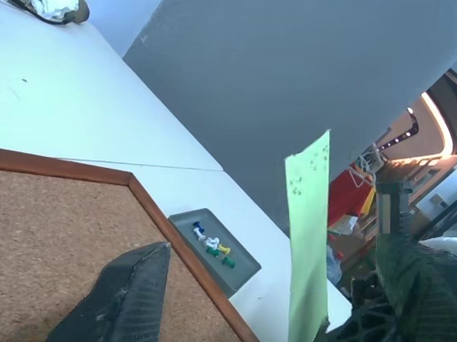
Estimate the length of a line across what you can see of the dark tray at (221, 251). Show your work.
True size ≈ 9.6 cm
Opposite edges: (190, 210), (245, 283)
Size in pixels = √((245 - 190)² + (283 - 210)²) = 91 px
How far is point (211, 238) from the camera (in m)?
0.37
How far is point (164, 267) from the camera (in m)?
0.10
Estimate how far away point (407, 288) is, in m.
0.08
